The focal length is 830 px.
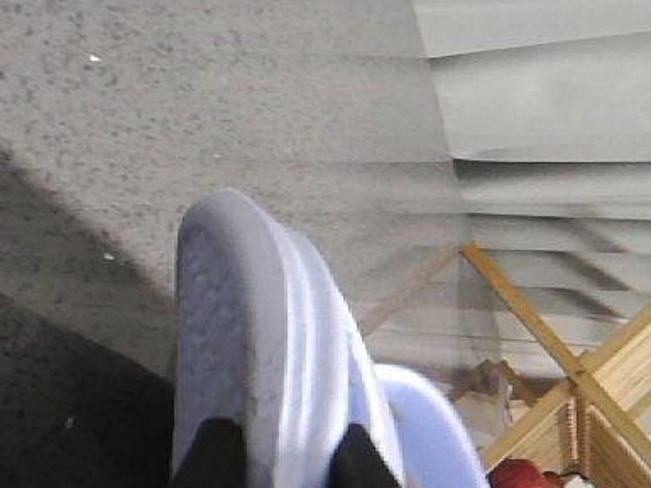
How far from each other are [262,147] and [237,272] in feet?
0.885

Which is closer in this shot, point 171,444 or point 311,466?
point 311,466

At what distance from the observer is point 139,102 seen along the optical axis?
0.277 meters

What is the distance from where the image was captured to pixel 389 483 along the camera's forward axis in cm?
9.5

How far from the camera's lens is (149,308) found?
0.289 metres

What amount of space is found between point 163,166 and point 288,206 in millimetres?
129

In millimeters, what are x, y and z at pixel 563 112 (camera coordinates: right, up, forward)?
(224, 124, 801)

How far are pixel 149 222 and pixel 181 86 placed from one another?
2.12 inches

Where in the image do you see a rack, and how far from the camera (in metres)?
[606, 416], 0.852 metres

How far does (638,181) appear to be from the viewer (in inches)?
35.52

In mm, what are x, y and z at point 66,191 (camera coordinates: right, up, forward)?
(-75, 15, 240)

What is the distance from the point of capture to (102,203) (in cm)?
25.8

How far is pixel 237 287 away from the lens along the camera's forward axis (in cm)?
11.6

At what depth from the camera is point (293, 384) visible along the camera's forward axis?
0.101 m

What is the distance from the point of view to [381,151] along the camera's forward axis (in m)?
0.596

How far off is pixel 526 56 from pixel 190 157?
20.64 inches

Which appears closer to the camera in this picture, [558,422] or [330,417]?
[330,417]
